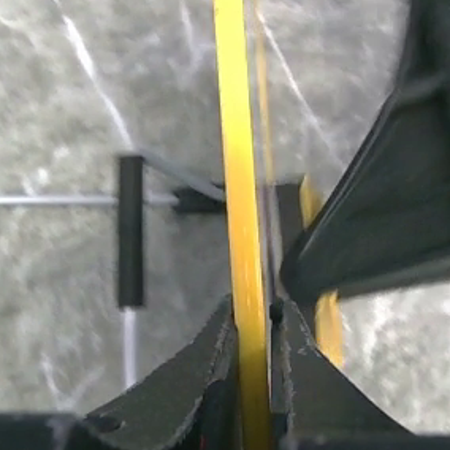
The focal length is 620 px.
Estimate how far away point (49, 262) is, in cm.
29.3
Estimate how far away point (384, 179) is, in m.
0.227
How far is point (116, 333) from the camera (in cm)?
30.5
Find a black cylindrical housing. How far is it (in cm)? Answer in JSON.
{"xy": [130, 163], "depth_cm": 31.0}
